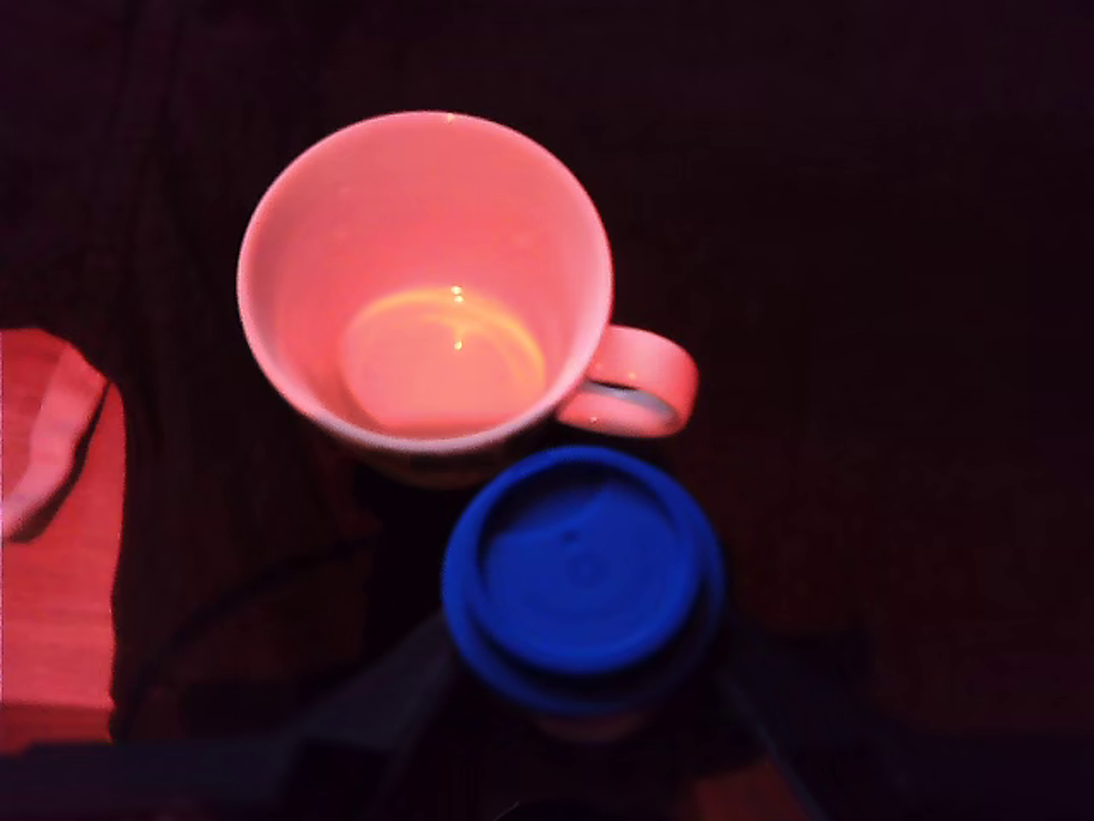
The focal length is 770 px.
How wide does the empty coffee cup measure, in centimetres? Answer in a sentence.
I'd estimate 8.1 cm.
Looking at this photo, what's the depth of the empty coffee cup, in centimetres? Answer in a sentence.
The empty coffee cup sits about 23.4 cm away.
